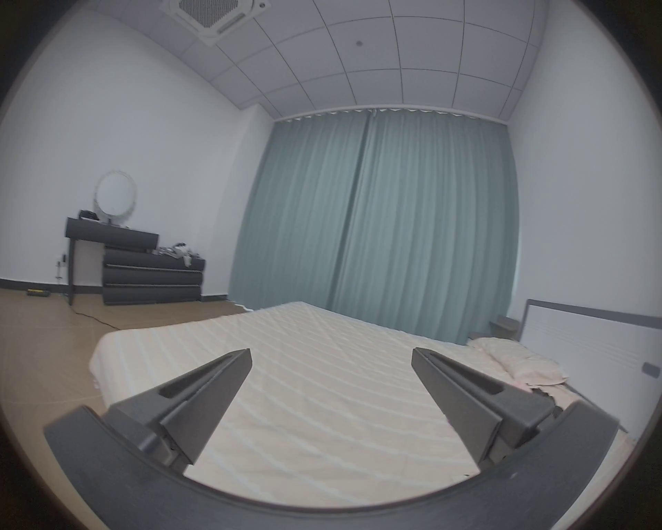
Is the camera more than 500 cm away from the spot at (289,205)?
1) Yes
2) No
2) No
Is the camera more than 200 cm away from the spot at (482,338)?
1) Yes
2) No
2) No
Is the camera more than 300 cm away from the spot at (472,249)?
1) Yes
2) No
2) No
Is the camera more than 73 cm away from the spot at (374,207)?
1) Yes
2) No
1) Yes
